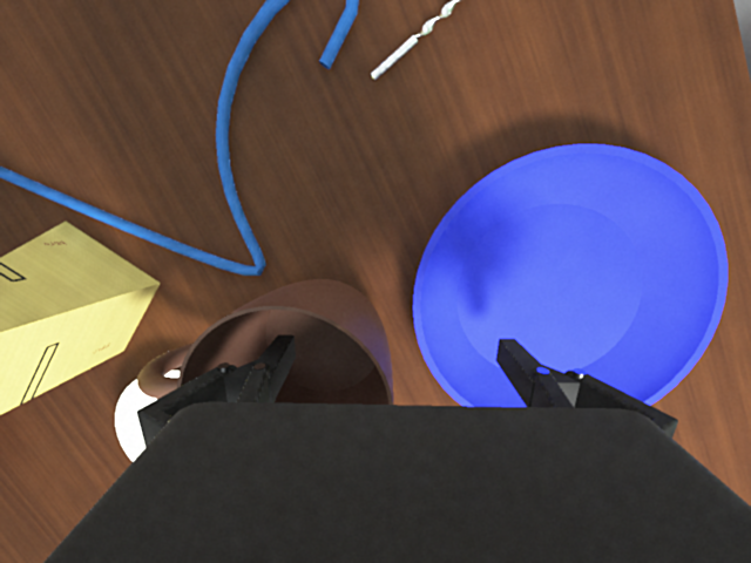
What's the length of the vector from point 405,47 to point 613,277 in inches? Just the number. 6.6
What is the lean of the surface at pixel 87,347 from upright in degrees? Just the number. 0
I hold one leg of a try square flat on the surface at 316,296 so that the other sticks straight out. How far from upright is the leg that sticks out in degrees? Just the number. 88
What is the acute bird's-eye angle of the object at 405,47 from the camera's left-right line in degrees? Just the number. 38
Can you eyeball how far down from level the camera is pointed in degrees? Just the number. 77
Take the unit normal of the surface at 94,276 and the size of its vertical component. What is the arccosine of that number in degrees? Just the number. 90
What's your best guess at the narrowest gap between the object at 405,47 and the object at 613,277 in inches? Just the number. 2.9
